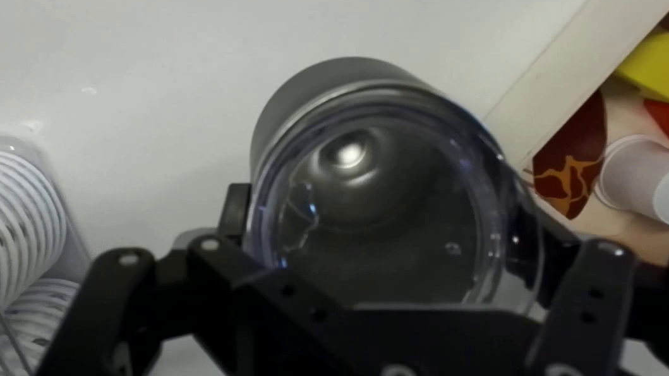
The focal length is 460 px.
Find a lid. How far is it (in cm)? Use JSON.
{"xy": [391, 200], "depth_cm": 19.9}
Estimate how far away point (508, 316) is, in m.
0.094
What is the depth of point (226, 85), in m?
0.284
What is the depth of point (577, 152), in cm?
28.9
